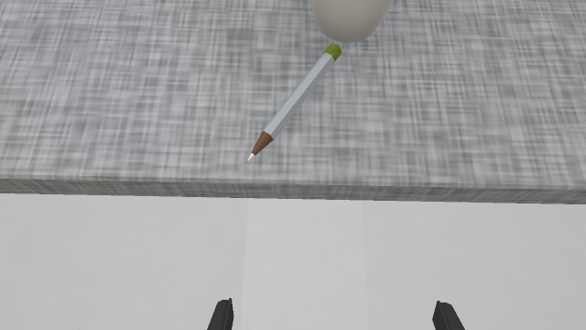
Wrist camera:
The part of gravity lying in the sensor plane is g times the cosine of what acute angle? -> 66°.
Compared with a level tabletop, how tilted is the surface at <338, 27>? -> 78°.
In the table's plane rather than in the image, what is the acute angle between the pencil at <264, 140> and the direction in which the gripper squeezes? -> 57°.
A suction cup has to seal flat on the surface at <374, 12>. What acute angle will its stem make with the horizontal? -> 6°.
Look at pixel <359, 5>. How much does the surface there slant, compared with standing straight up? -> 2°.
